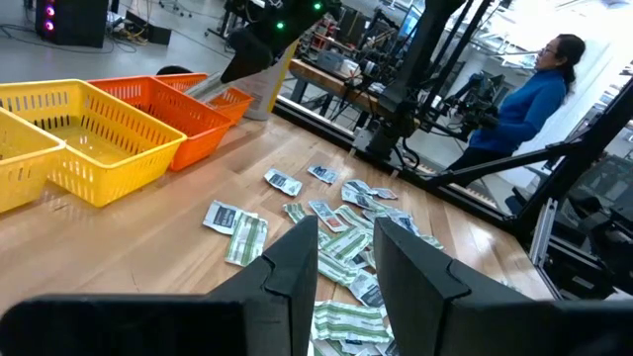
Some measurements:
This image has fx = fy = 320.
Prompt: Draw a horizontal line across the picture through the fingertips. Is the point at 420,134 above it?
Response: yes

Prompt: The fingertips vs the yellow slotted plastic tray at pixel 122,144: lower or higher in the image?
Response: lower

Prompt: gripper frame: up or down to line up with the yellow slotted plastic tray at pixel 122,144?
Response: down

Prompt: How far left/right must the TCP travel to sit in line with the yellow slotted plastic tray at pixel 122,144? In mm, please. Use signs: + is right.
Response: -245

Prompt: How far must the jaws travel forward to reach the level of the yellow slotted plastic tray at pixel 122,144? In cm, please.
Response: 27.4

